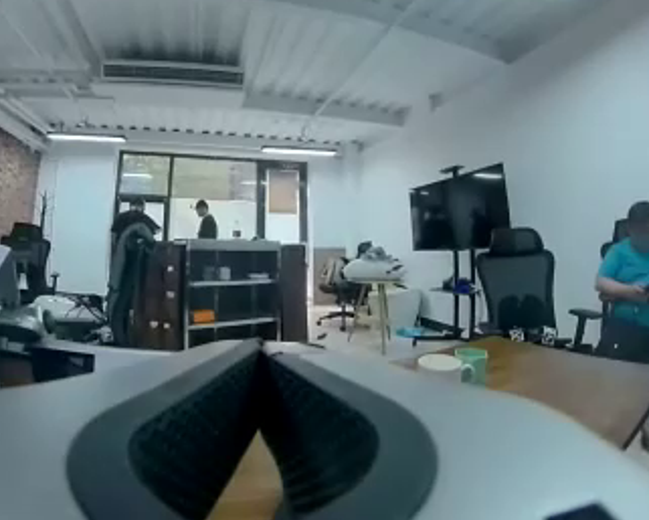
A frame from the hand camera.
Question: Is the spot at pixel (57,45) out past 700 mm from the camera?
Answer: yes

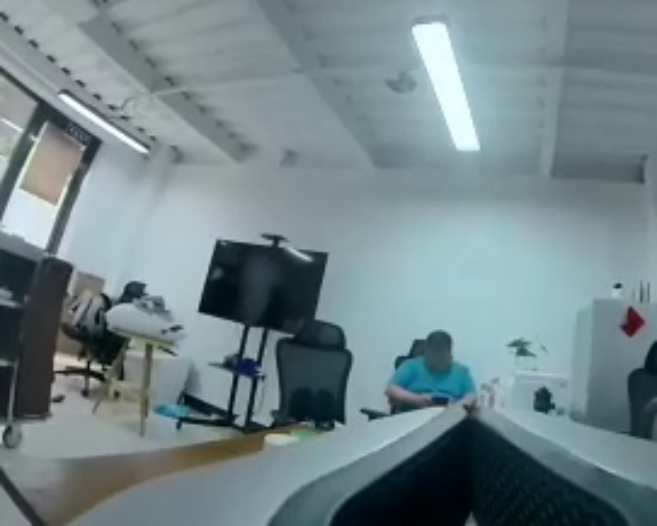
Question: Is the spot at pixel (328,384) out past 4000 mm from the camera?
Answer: no

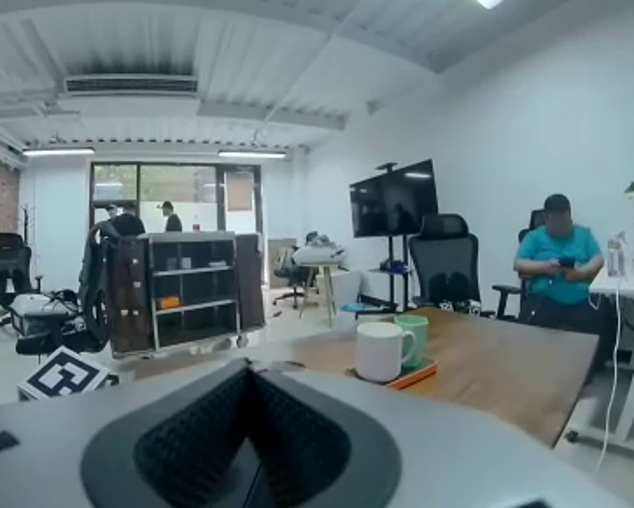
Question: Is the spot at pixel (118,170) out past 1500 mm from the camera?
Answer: yes

